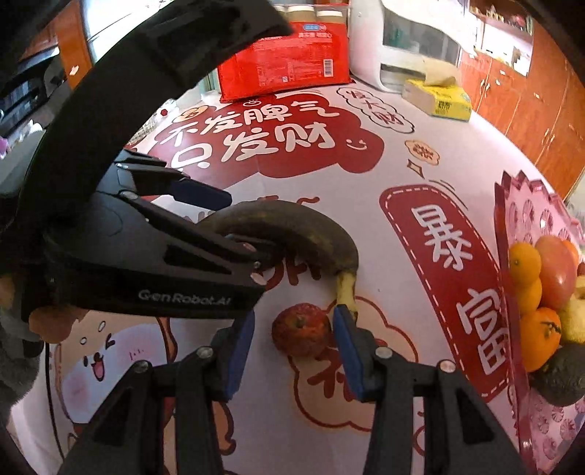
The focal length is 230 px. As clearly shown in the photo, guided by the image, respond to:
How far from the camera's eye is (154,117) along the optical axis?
1.120ft

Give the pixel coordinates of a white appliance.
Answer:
(402,48)

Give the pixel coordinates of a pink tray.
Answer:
[529, 204]

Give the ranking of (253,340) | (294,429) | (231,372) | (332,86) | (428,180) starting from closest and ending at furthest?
(231,372) → (294,429) → (253,340) → (428,180) → (332,86)

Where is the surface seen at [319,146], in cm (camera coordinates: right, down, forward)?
(3.1, -12.1, 23.6)

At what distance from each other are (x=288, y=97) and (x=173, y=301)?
16.18 inches

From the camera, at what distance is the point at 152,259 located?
5.6 centimetres

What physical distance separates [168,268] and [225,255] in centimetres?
3.7

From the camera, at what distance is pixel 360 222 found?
0.173m

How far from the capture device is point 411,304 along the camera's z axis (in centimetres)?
13.5

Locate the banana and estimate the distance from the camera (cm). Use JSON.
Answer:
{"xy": [292, 230], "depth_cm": 13.8}

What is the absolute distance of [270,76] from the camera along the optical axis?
12.50 inches

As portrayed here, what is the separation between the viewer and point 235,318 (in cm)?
8.8

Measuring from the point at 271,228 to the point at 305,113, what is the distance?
24.9 centimetres

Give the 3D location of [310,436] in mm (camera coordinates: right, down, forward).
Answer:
(10, 105, 95)

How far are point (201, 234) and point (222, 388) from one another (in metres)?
0.062

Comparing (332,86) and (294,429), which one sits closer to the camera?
(294,429)

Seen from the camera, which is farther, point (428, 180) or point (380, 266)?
point (428, 180)

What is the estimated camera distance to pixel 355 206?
183 millimetres

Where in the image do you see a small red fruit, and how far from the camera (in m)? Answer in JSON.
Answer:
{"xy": [300, 329], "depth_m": 0.106}

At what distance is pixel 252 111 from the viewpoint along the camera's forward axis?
0.308 m
